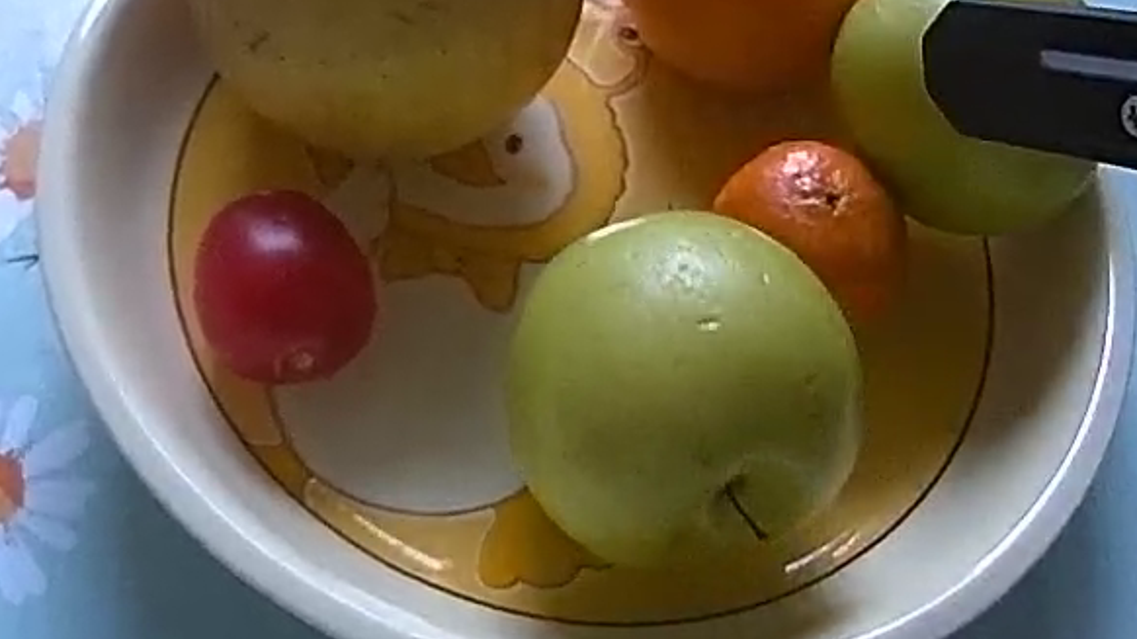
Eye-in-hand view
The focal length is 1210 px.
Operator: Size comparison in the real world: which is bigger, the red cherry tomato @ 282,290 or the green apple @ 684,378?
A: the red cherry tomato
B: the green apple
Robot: B
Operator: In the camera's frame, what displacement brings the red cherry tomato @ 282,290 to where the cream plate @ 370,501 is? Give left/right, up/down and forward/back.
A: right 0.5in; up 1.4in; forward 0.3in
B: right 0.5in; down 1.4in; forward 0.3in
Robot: B
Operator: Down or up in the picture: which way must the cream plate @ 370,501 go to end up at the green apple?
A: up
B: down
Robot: A
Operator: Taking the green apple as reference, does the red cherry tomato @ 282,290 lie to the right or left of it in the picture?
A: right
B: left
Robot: B
